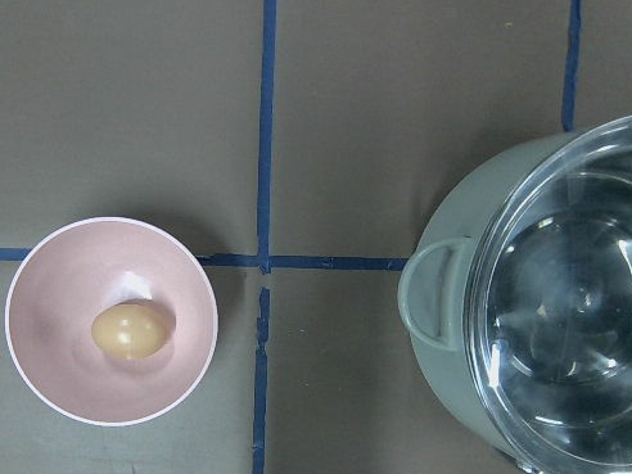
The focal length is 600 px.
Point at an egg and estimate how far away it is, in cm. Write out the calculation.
Position in the image: (131, 330)
Opposite edges: (91, 331), (170, 331)
Span in pixels = 170 - 91 = 79 px
Physical span: about 5.9 cm
Distance from the camera = focal length * physical span / span in pixels = 600 * 5.9 / 79 = 44.8 cm
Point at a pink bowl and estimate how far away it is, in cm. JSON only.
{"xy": [96, 263], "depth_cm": 46.9}
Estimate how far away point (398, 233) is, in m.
0.487
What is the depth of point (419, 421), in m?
0.503
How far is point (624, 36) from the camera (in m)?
0.475
